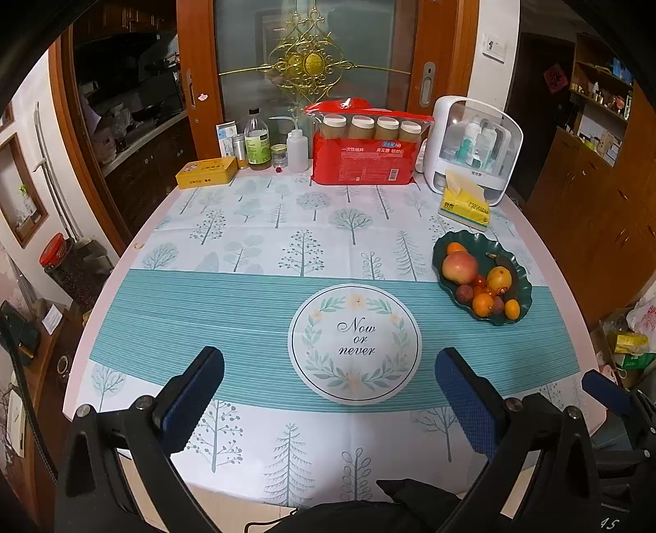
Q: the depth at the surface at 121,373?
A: Roughly 29.9 cm.
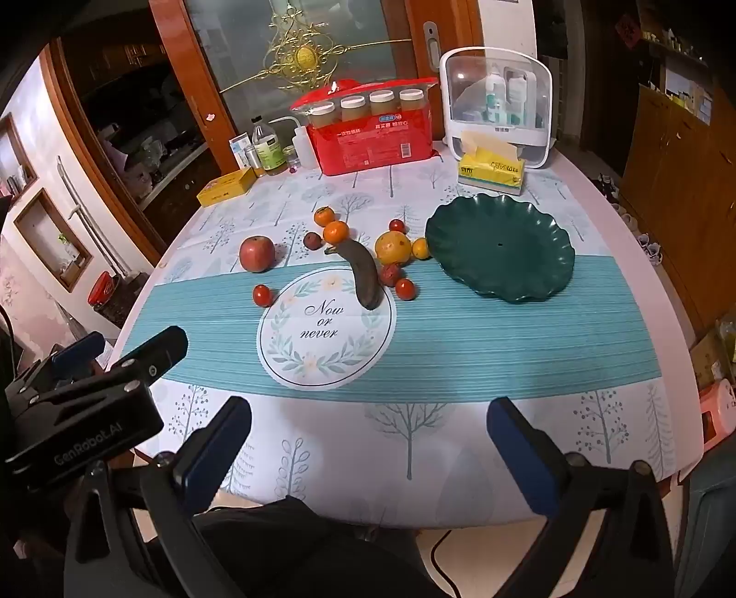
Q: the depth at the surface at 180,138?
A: Roughly 147.7 cm.
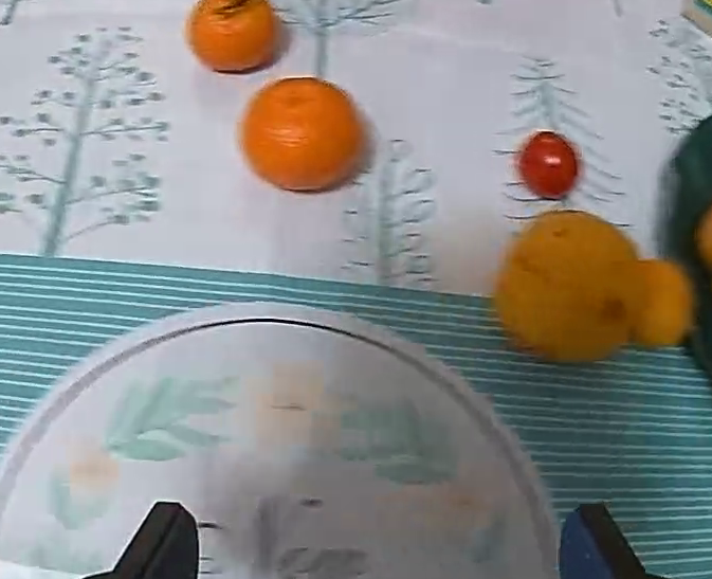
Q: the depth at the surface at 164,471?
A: Roughly 19.9 cm.
